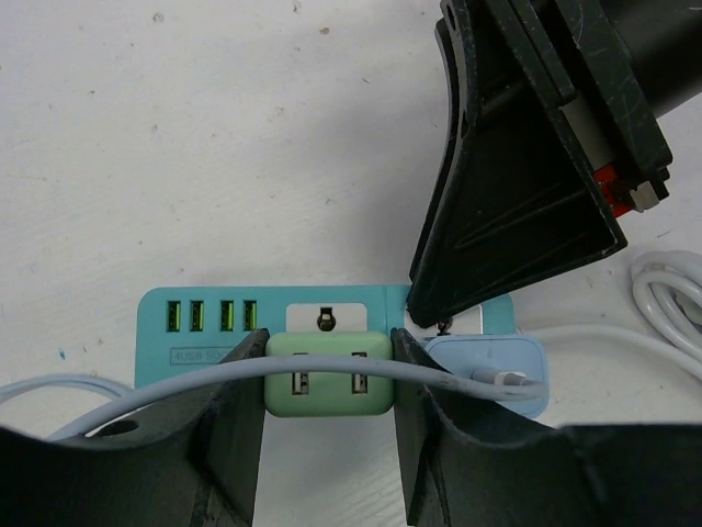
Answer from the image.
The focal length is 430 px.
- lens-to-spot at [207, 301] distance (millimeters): 172
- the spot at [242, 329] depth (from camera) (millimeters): 170
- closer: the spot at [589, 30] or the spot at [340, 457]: spot at [589, 30]
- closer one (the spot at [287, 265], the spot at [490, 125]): spot at [490, 125]
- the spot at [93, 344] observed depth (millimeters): 213
